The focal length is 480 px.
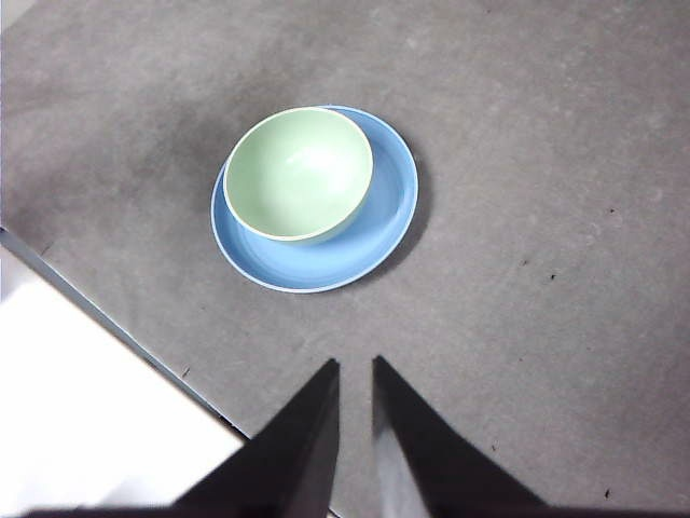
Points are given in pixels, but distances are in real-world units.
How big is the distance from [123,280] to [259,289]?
145 mm

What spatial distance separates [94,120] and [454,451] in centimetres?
63.0

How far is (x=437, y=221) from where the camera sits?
1.482ft

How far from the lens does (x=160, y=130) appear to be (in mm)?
558

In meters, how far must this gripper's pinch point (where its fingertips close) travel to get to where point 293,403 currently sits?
0.029

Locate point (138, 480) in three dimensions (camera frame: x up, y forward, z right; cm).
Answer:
(-18.8, 41.1, -18.1)

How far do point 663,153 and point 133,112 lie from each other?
22.07 inches

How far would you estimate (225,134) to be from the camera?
540 mm

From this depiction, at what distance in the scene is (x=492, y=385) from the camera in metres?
0.389

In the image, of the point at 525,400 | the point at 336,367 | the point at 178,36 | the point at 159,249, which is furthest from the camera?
the point at 178,36

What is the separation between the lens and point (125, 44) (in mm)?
624

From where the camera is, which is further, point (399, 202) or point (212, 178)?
point (212, 178)

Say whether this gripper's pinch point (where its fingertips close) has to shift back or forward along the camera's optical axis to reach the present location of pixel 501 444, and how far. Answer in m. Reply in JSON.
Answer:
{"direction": "forward", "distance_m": 0.249}

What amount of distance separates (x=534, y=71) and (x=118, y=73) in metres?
0.490

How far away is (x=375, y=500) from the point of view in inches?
14.67

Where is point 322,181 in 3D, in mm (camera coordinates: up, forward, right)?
(75, 481, -31)

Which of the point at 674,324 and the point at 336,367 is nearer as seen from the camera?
the point at 336,367

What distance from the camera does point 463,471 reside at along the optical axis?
0.073 meters

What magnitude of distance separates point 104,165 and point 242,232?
0.203 m

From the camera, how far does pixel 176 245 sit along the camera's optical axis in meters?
0.495

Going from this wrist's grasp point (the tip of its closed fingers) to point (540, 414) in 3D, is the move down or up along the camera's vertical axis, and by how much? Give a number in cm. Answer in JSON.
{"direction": "down", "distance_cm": 9.1}

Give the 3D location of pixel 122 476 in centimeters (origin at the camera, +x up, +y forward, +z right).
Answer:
(-18.6, 41.4, -19.6)

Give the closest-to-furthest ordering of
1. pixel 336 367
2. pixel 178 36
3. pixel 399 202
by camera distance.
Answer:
pixel 336 367, pixel 399 202, pixel 178 36

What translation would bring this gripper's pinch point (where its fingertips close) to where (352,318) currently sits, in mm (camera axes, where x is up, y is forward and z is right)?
(-25, 308, -2)

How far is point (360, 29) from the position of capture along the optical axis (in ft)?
1.852

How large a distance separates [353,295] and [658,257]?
10.14 inches

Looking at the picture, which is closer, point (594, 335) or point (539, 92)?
point (594, 335)
